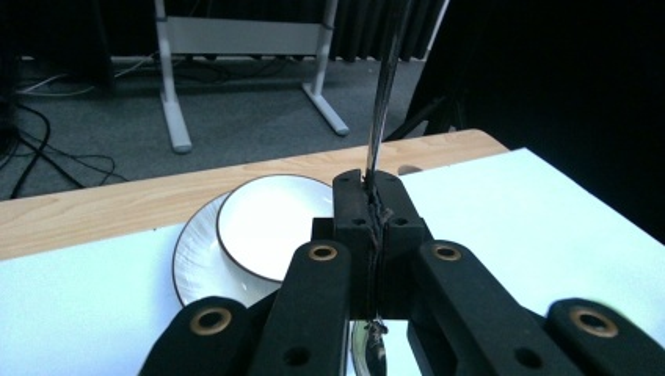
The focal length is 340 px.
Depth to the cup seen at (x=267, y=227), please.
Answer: Estimated at 300 millimeters.
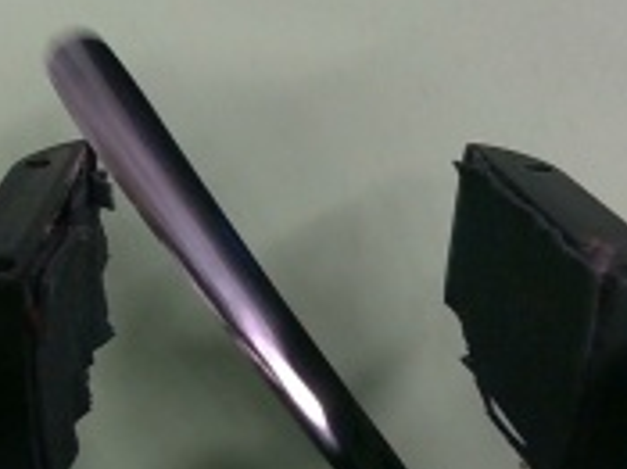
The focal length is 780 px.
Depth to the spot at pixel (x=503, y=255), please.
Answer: Estimated at 90 millimeters.
